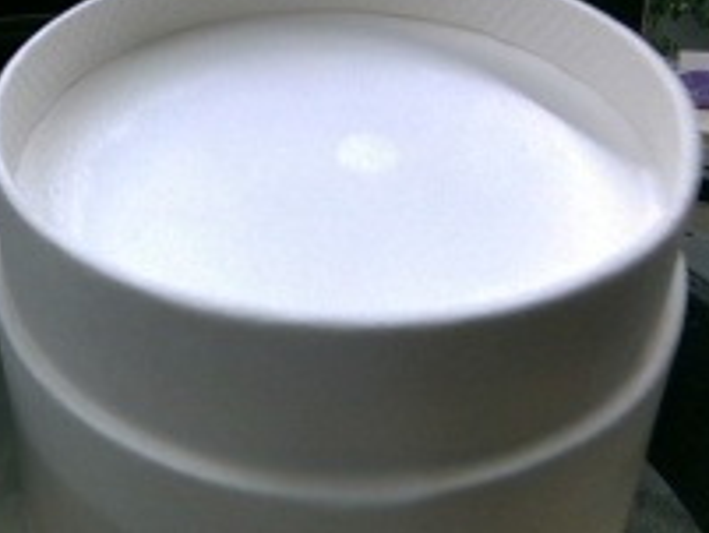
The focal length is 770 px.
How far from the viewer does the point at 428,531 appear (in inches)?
2.50

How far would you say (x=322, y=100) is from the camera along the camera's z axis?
86 millimetres

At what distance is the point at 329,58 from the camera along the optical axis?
9.1 centimetres

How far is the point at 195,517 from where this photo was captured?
0.06 metres

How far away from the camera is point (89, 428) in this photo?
0.06 meters

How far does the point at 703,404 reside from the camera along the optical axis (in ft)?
0.28

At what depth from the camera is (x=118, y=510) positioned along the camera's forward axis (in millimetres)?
64

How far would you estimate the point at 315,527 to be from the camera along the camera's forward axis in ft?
0.20
